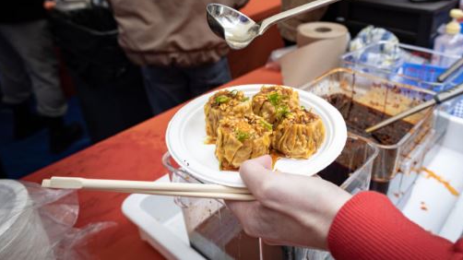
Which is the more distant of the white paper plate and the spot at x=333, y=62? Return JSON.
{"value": "spot at x=333, y=62"}
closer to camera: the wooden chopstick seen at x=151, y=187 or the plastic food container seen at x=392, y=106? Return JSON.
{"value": "wooden chopstick"}
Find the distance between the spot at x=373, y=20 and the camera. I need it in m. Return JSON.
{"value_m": 0.822}
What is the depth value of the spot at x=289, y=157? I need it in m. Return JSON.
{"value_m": 0.395}
